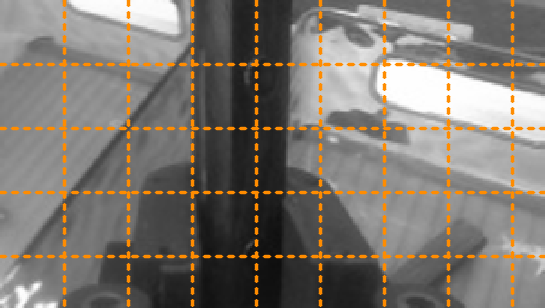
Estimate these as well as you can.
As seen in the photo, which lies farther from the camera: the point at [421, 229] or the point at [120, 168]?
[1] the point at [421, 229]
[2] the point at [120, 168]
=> [1] the point at [421, 229]
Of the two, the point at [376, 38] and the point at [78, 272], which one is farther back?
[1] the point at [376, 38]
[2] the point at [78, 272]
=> [1] the point at [376, 38]
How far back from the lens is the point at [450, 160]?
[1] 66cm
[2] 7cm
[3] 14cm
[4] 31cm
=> [4] 31cm
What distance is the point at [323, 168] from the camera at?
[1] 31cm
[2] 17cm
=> [1] 31cm
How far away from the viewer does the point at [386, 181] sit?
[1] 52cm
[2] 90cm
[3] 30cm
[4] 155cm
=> [3] 30cm
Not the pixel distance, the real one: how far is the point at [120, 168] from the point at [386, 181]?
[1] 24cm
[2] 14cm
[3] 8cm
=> [2] 14cm
